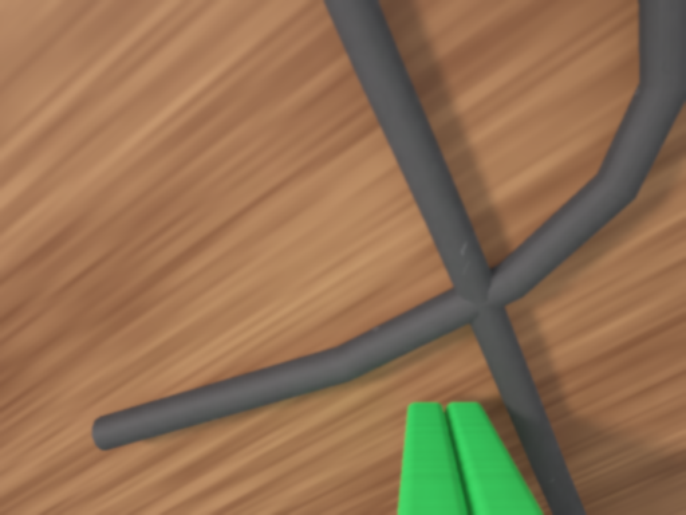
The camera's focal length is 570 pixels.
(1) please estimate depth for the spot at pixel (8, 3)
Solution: Depth: 6.7 cm.
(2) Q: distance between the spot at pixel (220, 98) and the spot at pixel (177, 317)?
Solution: The distance is about 3.5 cm.
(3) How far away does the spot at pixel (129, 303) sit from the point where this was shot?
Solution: Estimated at 8.7 cm.
